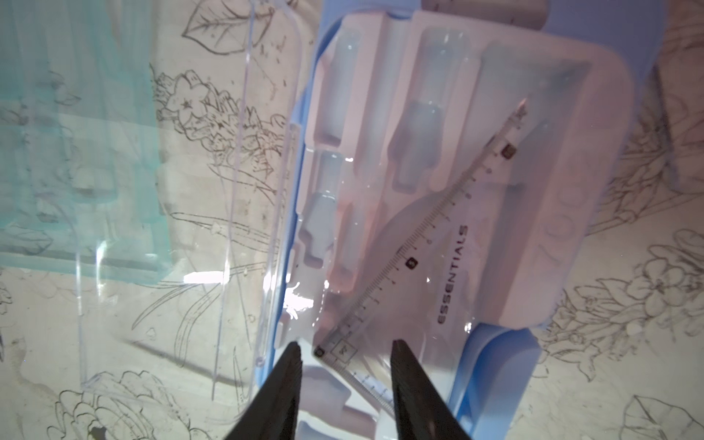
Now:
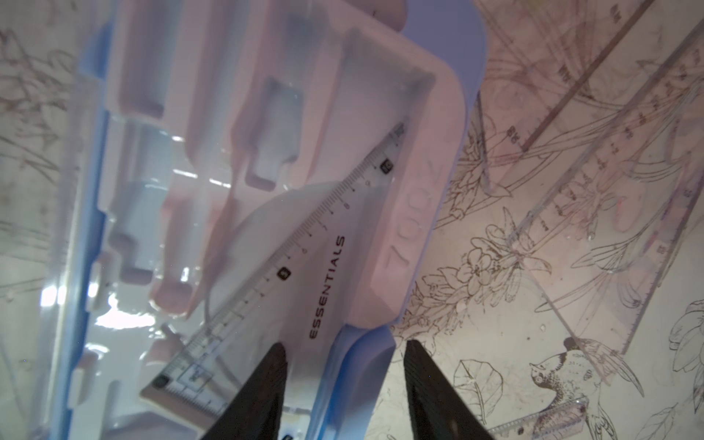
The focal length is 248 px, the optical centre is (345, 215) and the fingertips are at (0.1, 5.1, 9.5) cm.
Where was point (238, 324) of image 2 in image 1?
[374, 308]
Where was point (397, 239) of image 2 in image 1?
[545, 237]
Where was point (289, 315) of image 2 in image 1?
[418, 301]
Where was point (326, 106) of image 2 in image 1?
[465, 115]
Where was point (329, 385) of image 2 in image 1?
[465, 377]
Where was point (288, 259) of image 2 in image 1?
[414, 250]
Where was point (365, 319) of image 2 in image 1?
[506, 317]
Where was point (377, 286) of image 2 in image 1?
[521, 285]
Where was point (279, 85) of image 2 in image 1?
[418, 104]
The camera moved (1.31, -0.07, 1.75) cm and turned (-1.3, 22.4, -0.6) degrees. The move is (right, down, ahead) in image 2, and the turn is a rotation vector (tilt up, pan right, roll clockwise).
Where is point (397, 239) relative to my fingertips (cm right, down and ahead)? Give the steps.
In image 1: (545, 237)
Lens distortion: small
Corrected for the turn = (545, 237) rotated by (1.3, -22.4, 0.6) degrees = (418, 229)
Parallax in x = 418 − 397 = 21 px
Pixels from centre = 418 − 345 = 73 px
Depth = (focal length × move right − pixels from centre × move ahead) ÷ parallax = (248 × 1.31 − 73 × 1.75) ÷ 21 = (324.88 − 127.75) ÷ 21 = 197.13 ÷ 21 = 9.4 cm
Right of the camera = (x − centre x) × depth ÷ focal length = (397 − 345) × 9.4 ÷ 248 = 2.0 cm
Down from the camera = (y − centre y) × depth ÷ focal length = (239 − 215) × 9.4 ÷ 248 = 0.9 cm
From the fingertips = (right, down, depth) − fingertips = (2.0, 0.9, 9.4) − (0.1, 5.1, 9.5) = (1.9, -4.2, -0.1) cm
Is that point where the fingertips would close? no
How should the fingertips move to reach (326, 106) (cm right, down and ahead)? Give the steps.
In image 1: (465, 115)
Lens distortion: small
Corrected for the turn = (465, 115) rotated by (1.3, -22.4, 0.6) degrees = (361, 119)
Parallax in x = 361 − 326 = 35 px
Pixels from centre = 361 − 345 = 16 px
Depth = (focal length × move right − pixels from centre × move ahead) ÷ parallax = (248 × 1.31 − 16 × 1.75) ÷ 35 = (324.88 − 28) ÷ 35 = 296.88 ÷ 35 = 8.5 cm
Right of the camera ≈ -0.6 cm
Down from the camera ≈ -3.5 cm
From the fingertips = (right, down, depth) − fingertips = (-0.6, -3.5, 8.5) − (0.1, 5.1, 9.5) = (-0.7, -8.6, -1.0) cm
Is that point where the fingertips would close? no
